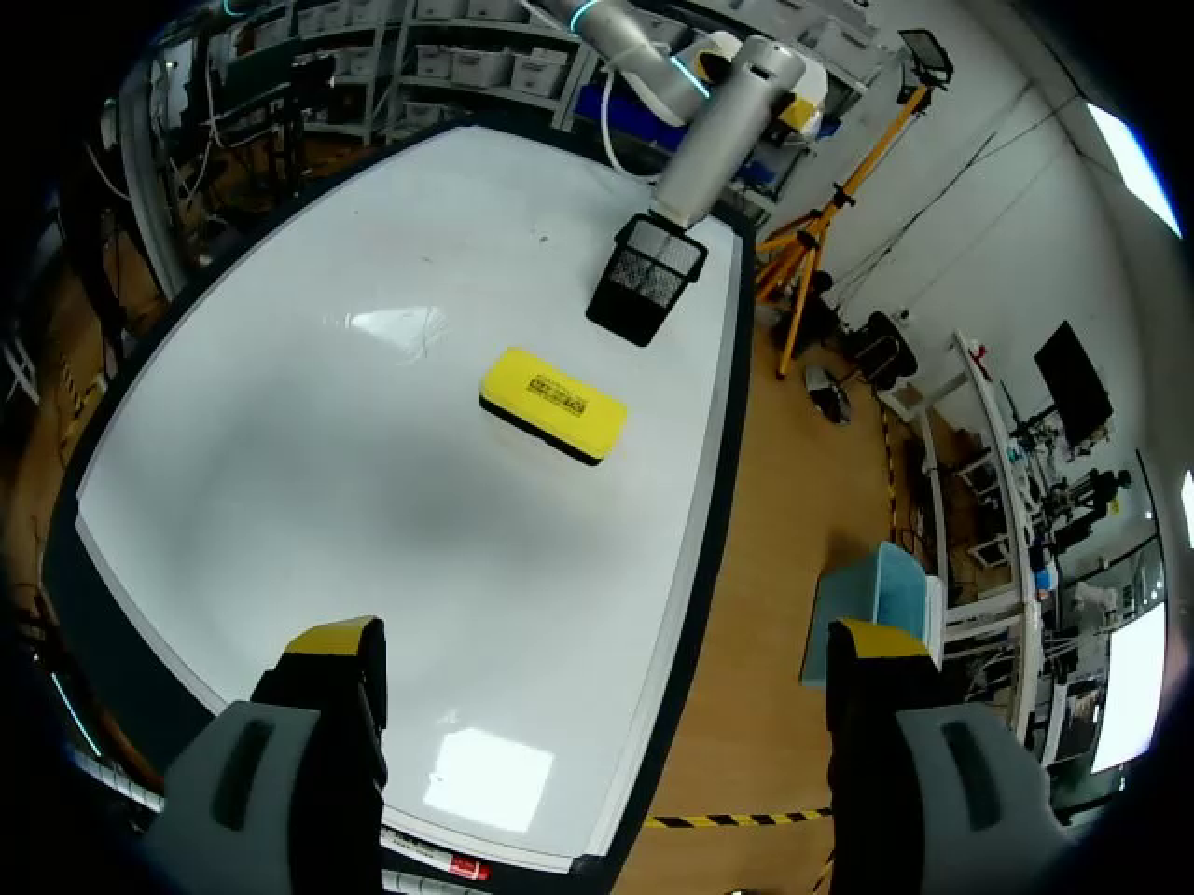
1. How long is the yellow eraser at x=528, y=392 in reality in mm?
112mm.
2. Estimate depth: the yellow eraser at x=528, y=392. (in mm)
291mm.
